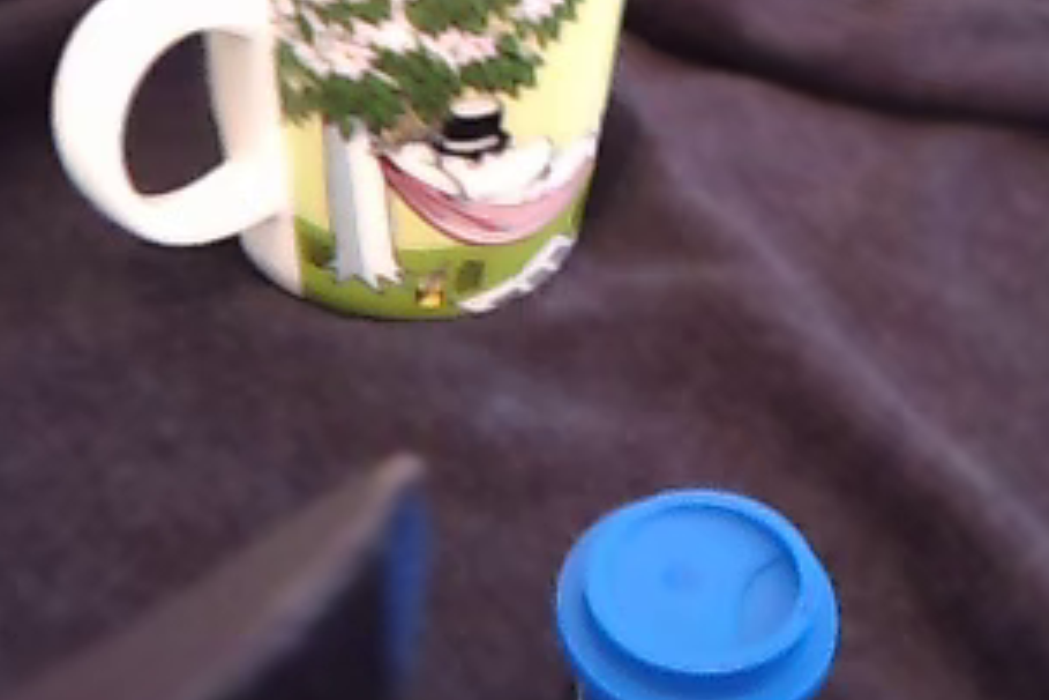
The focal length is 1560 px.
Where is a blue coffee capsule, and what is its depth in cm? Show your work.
Position in the image: (697, 660)
Opposite edges: (574, 689), (840, 640)
Span in pixels = √((840 - 574)² + (689 - 640)²) = 270 px
Physical span ≈ 3.4 cm
Distance = focal length × physical span / span in pixels = 1560 × 3.4 / 270 = 19.6 cm
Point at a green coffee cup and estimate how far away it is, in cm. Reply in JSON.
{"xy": [413, 36], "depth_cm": 25.6}
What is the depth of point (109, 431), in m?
0.27
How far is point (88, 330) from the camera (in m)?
0.28
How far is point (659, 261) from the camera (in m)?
0.32
